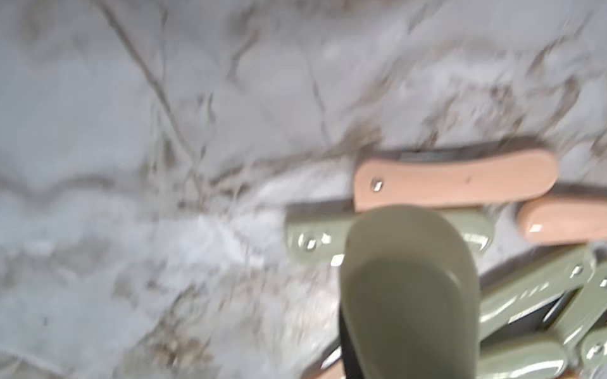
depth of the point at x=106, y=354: 23 cm
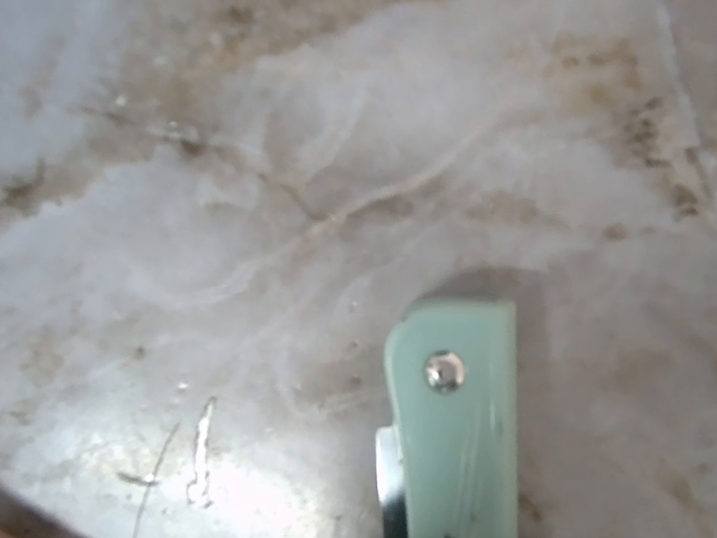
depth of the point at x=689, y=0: 7 cm
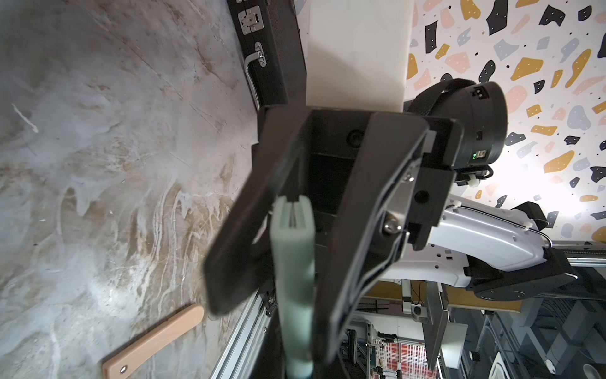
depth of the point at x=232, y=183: 34 cm
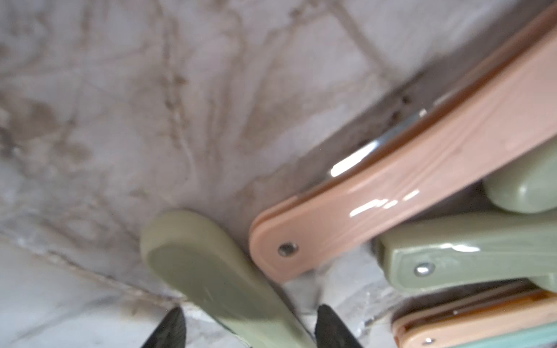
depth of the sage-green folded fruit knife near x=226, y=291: 7 cm
